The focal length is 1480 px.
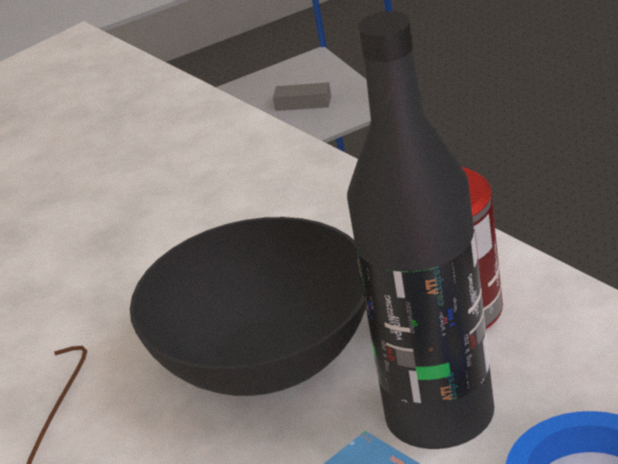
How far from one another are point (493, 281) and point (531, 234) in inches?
65.11

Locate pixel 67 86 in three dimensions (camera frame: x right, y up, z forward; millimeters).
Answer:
(-245, 147, 1504)

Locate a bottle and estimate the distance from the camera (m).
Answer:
(417, 256), 0.903 m

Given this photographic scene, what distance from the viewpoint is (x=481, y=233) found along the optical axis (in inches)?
40.85

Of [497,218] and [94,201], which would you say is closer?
[94,201]

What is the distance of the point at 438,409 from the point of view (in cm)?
97.4

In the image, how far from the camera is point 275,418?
1045 mm

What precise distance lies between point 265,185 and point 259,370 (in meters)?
0.322

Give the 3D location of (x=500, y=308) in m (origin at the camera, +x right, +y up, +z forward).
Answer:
(0.140, -0.056, 1.090)

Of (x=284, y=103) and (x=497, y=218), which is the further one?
(x=497, y=218)

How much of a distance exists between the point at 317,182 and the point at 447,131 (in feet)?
5.825

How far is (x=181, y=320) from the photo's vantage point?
1118 millimetres

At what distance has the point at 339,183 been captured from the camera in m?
1.278

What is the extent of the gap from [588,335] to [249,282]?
0.261 metres

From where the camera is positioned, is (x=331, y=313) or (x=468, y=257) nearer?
(x=468, y=257)

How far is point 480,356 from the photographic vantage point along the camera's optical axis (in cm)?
97.1

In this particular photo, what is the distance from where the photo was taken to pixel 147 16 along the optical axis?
3402 millimetres

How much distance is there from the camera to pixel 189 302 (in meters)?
1.129
